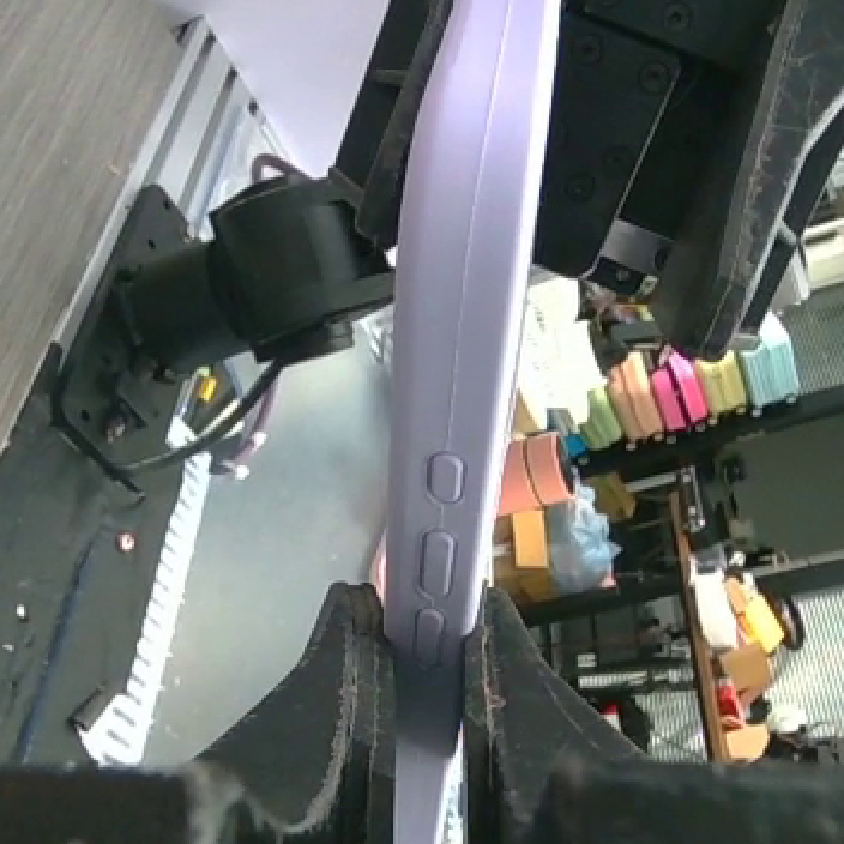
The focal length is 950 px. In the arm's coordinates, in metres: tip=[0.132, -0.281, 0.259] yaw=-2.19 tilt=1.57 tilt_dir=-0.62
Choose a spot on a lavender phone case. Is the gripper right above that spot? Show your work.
Lavender phone case: pixel (483, 121)
Going straight down, the gripper lands: left of the image
Offset right in the image ~ -0.070 m, after correcting for the viewing angle (in raw pixels, the point is right of the landing spot)
Offset up in the image ~ 0.002 m
Image right, in the arm's axes = (cos(yaw), sin(yaw)) = (cos(-2.19), sin(-2.19)) = (-0.580, -0.814)
Image up, in the arm's axes = (-sin(yaw), cos(yaw)) = (0.814, -0.580)
Move = offset right * image right + offset up * image up = -0.070 * (-0.580, -0.814) + 0.002 * (0.814, -0.580) = (0.042, 0.056) m
Goal = tip + move = (0.132, -0.281) + (0.042, 0.056) = (0.174, -0.225) m
Length of the move = sqrt(0.042**2 + 0.056**2) = 0.070 m
Lined up (within 0.02 m)? 0.070 >= 0.02, so no
